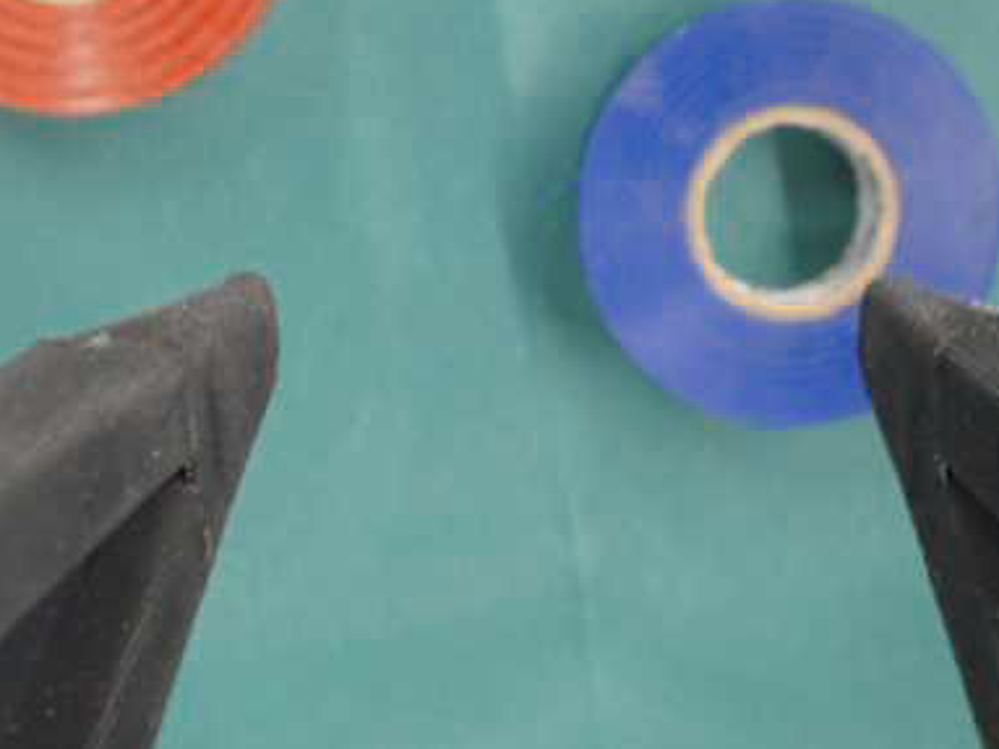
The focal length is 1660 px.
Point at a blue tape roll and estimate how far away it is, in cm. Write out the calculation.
Pixel: (762, 356)
Endpoints: (631, 355), (937, 56)
Size in the image = sqrt((937 - 631)^2 + (355 - 56)^2) = 428 px
Physical size: about 7.3 cm
Distance = focal length * physical size / size in the image = 1660 * 7.3 / 428 = 28.3 cm
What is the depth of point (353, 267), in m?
0.301
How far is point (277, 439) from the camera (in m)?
0.304
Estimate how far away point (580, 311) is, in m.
0.304
